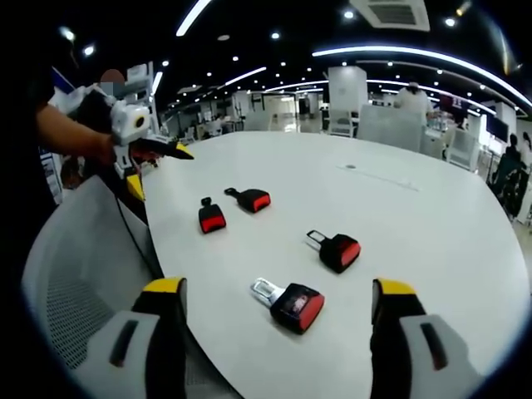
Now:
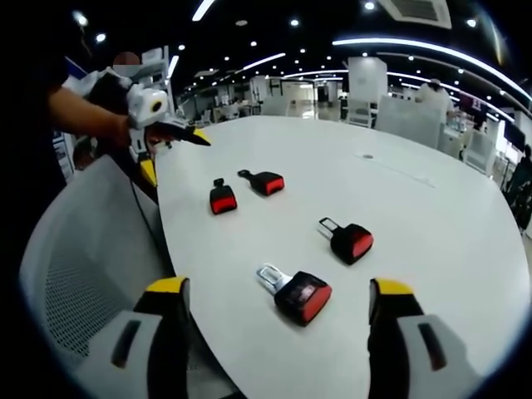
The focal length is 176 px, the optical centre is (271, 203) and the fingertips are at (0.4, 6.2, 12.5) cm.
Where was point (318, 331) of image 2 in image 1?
[315, 338]
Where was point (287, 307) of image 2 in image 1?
[283, 318]
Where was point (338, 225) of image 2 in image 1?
[326, 237]
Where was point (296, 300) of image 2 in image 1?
[291, 310]
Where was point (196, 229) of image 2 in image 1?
[187, 249]
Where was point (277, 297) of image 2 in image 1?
[272, 309]
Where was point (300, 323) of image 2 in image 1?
[297, 332]
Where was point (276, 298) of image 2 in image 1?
[271, 310]
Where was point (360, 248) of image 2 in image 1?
[348, 256]
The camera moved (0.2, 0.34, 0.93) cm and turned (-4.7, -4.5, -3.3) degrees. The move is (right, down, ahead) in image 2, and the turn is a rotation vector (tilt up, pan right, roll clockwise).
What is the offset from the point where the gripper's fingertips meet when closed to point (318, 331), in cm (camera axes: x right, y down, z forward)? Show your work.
In image 1: (315, 338)
Lens distortion: too large to triangulate
Estimated depth ≈ 14.3 cm
Right of the camera ≈ 4.9 cm
Down from the camera ≈ 13.3 cm
From the fingertips = (right, down, depth) − fingertips = (4.9, 13.3, 14.3) − (0.4, 6.2, 12.5) = (4.5, 7.1, 1.8) cm
Between the fingers? no
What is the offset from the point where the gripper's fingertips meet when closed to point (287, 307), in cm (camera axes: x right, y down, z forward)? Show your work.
In image 1: (283, 318)
Lens distortion: too large to triangulate
Estimated depth ≈ 15.3 cm
Right of the camera ≈ 1.6 cm
Down from the camera ≈ 10.4 cm
From the fingertips = (right, down, depth) − fingertips = (1.6, 10.4, 15.3) − (0.4, 6.2, 12.5) = (1.2, 4.2, 2.8) cm
Between the fingers? no
